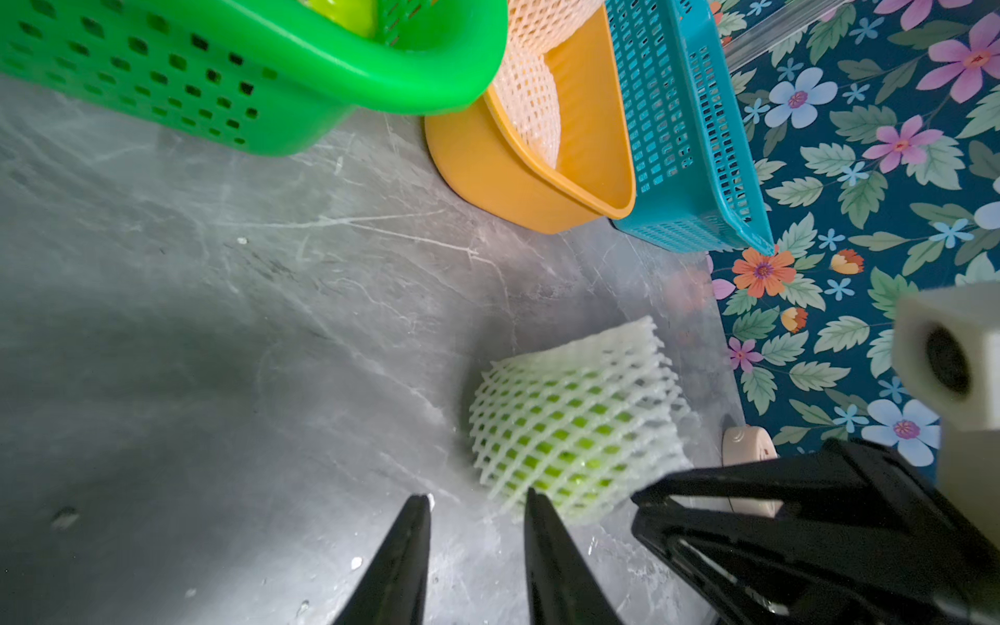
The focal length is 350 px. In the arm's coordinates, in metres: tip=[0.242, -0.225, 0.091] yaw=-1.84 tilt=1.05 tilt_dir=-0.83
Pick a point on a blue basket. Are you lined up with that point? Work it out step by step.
Blue basket: at (699, 209)
Spot straight below the gripper: (483, 512)
Gap right in the image ~ 0.243 m
Gap up in the image ~ 0.202 m
Image right, in the arm's axes = (cos(yaw), sin(yaw)) = (cos(-1.84), sin(-1.84)) = (-0.266, -0.964)
Image up, in the arm's axes = (-sin(yaw), cos(yaw)) = (0.964, -0.266)
Move = gap right * image right + gap up * image up = 0.243 * (-0.266, -0.964) + 0.202 * (0.964, -0.266) = (0.130, -0.288) m
New position = tip + move = (0.242, -0.225) + (0.130, -0.288) = (0.372, -0.513) m
Length of the move = sqrt(0.130**2 + (-0.288)**2) = 0.316 m
Lined up (within 0.02 m)? 0.316 >= 0.02, so no
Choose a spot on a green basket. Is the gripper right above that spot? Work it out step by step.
Green basket: at (147, 53)
Spot straight below the gripper: (483, 512)
Gap right in the image ~ -0.095 m
Gap up in the image ~ 0.106 m
Image right, in the arm's axes = (cos(yaw), sin(yaw)) = (cos(-1.84), sin(-1.84)) = (-0.266, -0.964)
Image up, in the arm's axes = (-sin(yaw), cos(yaw)) = (0.964, -0.266)
Move = gap right * image right + gap up * image up = -0.095 * (-0.266, -0.964) + 0.106 * (0.964, -0.266) = (0.127, 0.063) m
New position = tip + move = (0.242, -0.225) + (0.127, 0.063) = (0.369, -0.162) m
Length of the move = sqrt(0.127**2 + 0.063**2) = 0.142 m
Lined up (within 0.02 m)? 0.142 >= 0.02, so no
